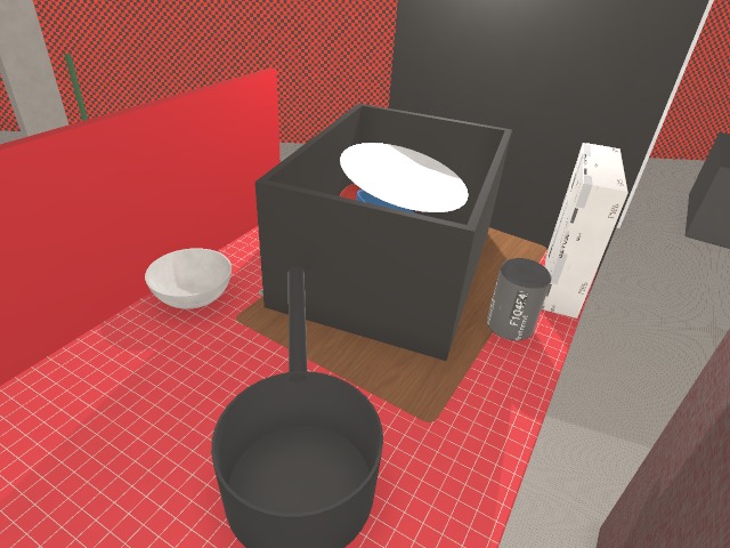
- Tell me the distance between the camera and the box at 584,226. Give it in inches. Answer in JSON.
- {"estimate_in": 29.1}
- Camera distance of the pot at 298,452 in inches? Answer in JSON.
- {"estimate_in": 23.1}
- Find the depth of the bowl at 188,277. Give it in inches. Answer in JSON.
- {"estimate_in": 32.9}
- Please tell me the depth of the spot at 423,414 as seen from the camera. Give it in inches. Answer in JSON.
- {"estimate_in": 25.5}
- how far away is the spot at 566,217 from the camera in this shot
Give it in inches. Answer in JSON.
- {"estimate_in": 31.7}
